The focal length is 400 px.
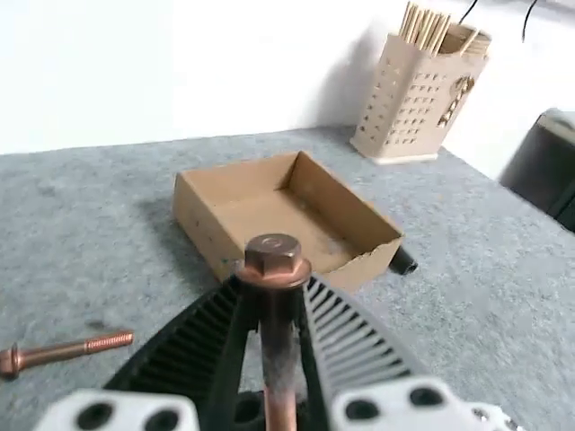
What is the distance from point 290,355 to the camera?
0.393 feet

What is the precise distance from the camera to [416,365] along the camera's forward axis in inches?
3.26

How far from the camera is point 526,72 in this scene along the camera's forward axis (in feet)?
2.672

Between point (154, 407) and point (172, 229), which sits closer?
point (154, 407)

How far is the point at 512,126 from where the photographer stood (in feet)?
3.054

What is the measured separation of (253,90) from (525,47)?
1.834ft

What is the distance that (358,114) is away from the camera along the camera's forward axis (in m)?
0.655

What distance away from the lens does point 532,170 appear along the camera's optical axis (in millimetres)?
1163

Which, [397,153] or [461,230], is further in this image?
[397,153]

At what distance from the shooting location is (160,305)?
307 millimetres

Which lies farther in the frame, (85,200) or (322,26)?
(322,26)

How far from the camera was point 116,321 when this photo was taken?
288mm

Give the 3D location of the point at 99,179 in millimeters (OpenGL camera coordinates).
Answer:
(-187, 35, -405)

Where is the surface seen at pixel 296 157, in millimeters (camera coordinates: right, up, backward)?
(10, 63, -448)

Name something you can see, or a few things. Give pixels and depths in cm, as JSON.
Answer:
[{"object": "copper bolt", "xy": [271, 257], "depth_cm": 11.1}, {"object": "open cardboard box", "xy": [202, 216], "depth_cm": 34.0}]

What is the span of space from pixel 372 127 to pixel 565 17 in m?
0.518

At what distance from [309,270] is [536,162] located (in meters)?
1.247

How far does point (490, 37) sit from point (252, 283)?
0.547m
